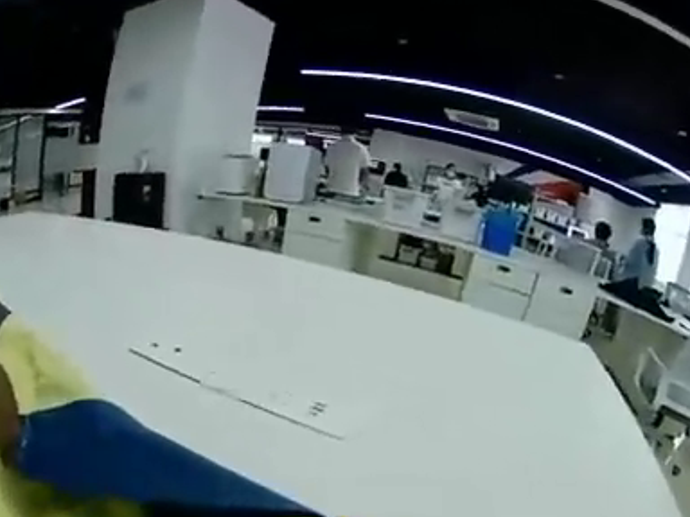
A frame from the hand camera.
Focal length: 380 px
(1) Tell me by how much the spot at pixel x=274, y=349 is farther from the camera than the spot at pixel x=439, y=505.
Solution: approximately 23.0 cm
(2) whether the spot at pixel x=590, y=130 is farther from the viewer than the spot at pixel x=610, y=437
(Y/N)
Solution: Y
(3) depth of the spot at pixel x=300, y=128
Solution: approximately 656.3 cm
(4) Is the spot at pixel x=173, y=401 nearer to the point the photo was taken from than the spot at pixel x=419, y=148? (Y/N)
Solution: Y
(5) How far from the spot at pixel x=300, y=128 is the spot at pixel x=419, y=148?
Solution: approximately 209.9 cm
(6) Quick check: how far is the spot at pixel x=439, y=505 from the spot at pixel x=590, y=130?
Solution: approximately 530.6 cm
